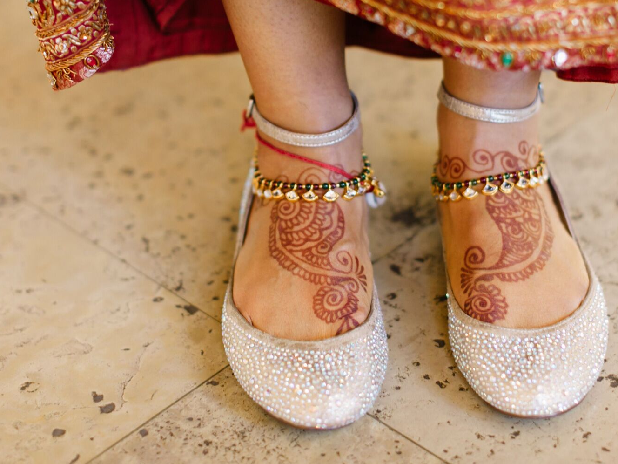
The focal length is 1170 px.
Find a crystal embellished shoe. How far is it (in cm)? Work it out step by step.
Pixel: (305, 363)
Endpoints: (297, 133), (311, 427)
Apparent span = √((311 − 297)² + (427 − 133)²) = 294 px
True span ≈ 15.2 cm
Distance from the camera = focal length × true span ÷ apparent span = 1170 × 15.2 ÷ 294 = 60.5 cm
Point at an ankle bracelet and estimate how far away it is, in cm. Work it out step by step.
Pixel: (319, 187)
Endpoints: (252, 188), (383, 186)
Apparent span = √((383 − 252)² + (188 − 186)²) = 131 px
True span ≈ 7.3 cm
Distance from the camera = focal length × true span ÷ apparent span = 1170 × 7.3 ÷ 131 = 65.2 cm
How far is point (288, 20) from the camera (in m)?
0.608
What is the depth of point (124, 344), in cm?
65.6
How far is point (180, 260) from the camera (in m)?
0.718
